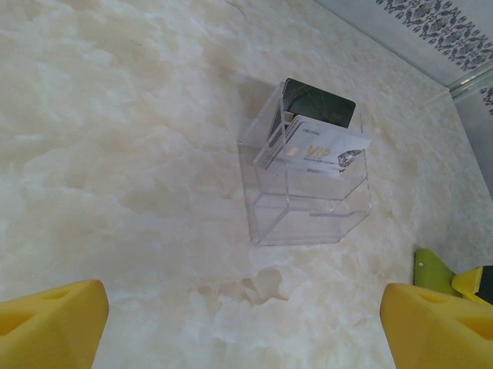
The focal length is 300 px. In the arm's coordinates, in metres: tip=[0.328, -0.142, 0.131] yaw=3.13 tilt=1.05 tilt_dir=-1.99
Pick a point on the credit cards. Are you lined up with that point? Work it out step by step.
Credit cards: pixel (320, 150)
Going straight down, the gripper lands at: (132, 316)
Error right in the picture ≈ 0.119 m
Error up in the picture ≈ 0.134 m
Picture right, in the arm's axes = (cos(yaw), sin(yaw)) = (cos(3.13), sin(3.13)) = (-1.000, 0.012)
Picture up, in the arm's axes = (-sin(yaw), cos(yaw)) = (-0.012, -1.000)
Move = error right × picture right + error up × picture up = 0.119 × (-1.000, 0.012) + 0.134 × (-0.012, -1.000) = (-0.121, -0.133) m
Target = tip + move = (0.328, -0.142) + (-0.121, -0.133) = (0.207, -0.275) m
Distance to move = √((-0.121)² + (-0.133)²) = 0.180 m
Lined up (within 0.02 m)? 0.180 ≥ 0.02, so no
